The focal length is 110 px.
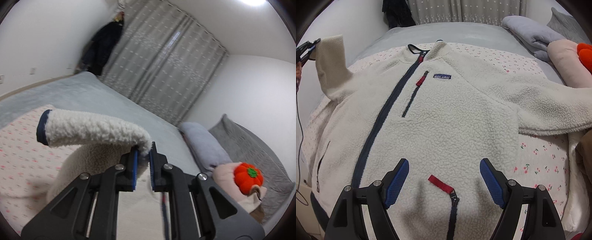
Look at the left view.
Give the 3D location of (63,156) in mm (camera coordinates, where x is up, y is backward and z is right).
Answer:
(-133, -308, -277)

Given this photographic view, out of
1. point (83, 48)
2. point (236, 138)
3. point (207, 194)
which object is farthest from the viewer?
point (83, 48)

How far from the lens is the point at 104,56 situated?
1.60m

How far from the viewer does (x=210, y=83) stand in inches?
83.99

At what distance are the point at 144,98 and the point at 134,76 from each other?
47.0 centimetres

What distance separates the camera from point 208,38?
1.69 metres

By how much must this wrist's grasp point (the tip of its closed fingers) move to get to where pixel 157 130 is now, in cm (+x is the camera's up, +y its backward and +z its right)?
(-8.0, -90.8, 12.8)

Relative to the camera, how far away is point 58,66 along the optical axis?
1.15 metres

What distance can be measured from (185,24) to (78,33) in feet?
6.24

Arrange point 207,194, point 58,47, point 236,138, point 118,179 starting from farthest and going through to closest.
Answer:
point 236,138 → point 58,47 → point 118,179 → point 207,194

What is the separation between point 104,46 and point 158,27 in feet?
3.36

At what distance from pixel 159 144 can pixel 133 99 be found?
1.46 m

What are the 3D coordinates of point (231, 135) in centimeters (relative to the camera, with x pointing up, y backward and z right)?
(-26.3, -125.1, 125.1)

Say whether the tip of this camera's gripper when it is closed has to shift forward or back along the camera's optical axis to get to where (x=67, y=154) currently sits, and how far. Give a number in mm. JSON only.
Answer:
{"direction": "forward", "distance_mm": 195}

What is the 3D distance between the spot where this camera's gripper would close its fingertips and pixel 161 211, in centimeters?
37.0

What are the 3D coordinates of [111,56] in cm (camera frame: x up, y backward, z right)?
(108.7, -177.8, -56.7)

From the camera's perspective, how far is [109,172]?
70 millimetres

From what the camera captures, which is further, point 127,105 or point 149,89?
point 149,89

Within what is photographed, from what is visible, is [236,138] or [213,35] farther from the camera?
[213,35]

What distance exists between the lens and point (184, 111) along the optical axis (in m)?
2.37

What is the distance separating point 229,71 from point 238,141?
1592 millimetres

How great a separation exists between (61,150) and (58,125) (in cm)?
35.6

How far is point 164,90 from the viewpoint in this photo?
7.081ft

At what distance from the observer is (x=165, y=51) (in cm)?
180.7

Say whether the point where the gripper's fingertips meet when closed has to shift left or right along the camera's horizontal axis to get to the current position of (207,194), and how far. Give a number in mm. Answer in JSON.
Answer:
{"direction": "right", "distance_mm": 37}

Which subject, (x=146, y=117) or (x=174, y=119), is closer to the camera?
(x=146, y=117)

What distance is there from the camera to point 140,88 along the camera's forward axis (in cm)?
206.7
